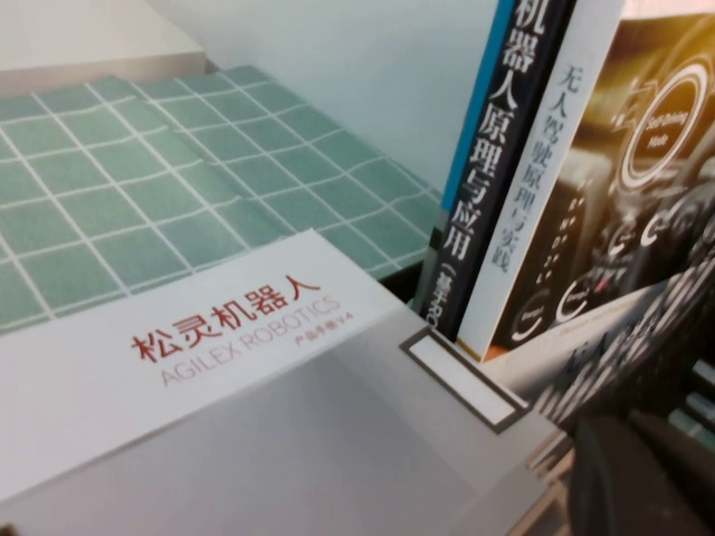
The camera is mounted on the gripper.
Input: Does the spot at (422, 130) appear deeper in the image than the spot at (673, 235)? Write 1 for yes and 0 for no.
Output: 1
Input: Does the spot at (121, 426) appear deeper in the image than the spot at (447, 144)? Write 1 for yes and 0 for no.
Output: 0
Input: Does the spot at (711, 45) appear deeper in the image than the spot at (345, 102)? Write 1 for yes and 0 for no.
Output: 0
